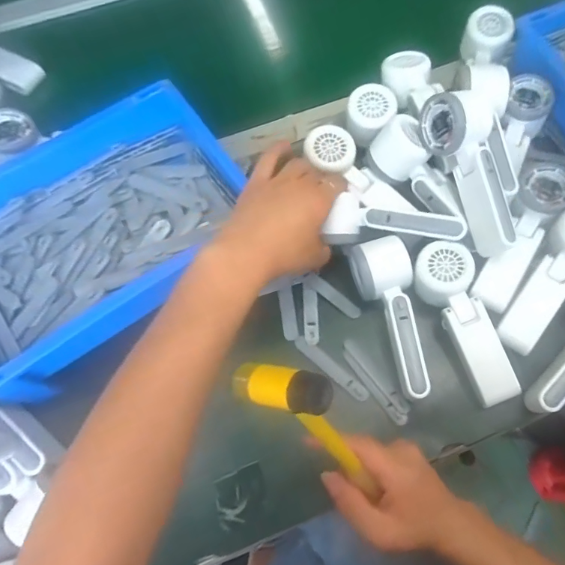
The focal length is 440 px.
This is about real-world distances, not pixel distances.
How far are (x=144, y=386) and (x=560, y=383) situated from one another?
1.135 ft

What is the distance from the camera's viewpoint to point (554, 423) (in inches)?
19.69

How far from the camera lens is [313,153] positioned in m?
0.479

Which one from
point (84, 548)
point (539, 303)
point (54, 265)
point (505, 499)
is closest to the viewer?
point (84, 548)

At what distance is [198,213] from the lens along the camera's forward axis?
47.9 centimetres

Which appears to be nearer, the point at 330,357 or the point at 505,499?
the point at 330,357

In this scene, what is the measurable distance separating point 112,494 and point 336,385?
0.228 metres

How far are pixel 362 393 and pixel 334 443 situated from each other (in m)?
0.130

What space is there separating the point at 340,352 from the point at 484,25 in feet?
1.432

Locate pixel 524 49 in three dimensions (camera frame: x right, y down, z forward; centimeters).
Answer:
(27.7, -26.5, 47.4)

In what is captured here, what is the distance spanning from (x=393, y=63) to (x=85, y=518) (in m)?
0.514

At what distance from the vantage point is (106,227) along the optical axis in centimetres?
48.2

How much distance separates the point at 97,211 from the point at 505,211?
1.354ft

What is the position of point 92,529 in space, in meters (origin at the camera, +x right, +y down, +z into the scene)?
(-0.101, 0.135, 0.249)

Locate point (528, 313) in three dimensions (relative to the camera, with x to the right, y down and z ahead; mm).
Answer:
(248, 31, 403)

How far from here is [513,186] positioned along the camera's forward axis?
0.413 metres

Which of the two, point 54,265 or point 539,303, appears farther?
point 54,265

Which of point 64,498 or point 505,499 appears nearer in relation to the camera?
point 64,498

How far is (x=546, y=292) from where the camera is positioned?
15.82 inches

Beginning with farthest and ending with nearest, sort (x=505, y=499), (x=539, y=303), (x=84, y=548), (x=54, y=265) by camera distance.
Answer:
(x=505, y=499)
(x=54, y=265)
(x=539, y=303)
(x=84, y=548)

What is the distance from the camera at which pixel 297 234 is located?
370 mm

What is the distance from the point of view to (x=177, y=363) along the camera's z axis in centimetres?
30.8

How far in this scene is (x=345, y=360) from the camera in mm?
439
